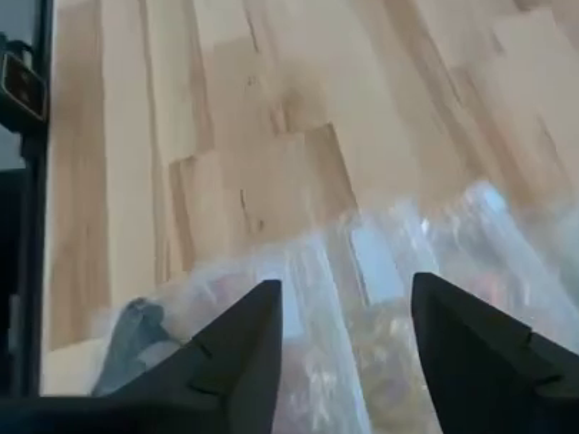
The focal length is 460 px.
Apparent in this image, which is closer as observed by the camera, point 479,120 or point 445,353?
point 445,353

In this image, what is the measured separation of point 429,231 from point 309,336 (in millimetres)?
94

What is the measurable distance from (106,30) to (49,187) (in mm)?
162

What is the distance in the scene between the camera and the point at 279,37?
38.1 centimetres

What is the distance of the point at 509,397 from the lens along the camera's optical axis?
0.206 feet

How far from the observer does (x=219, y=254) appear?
0.315 m

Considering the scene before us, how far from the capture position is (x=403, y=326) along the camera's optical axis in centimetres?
24.9

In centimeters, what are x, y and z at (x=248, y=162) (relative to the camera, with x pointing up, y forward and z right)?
(4.0, 33.9, -3.0)

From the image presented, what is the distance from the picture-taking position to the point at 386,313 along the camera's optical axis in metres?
0.253

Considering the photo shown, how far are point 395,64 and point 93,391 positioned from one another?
0.306 meters

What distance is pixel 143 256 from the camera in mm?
327

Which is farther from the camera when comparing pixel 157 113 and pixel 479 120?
pixel 157 113

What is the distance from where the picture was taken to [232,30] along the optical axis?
396 millimetres

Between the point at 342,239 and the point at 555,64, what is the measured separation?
195mm

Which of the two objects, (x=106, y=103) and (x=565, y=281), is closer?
(x=565, y=281)

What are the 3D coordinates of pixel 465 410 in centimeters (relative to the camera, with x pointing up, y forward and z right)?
(-3.3, 7.7, 3.0)

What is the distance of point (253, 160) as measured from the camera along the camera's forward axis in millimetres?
339
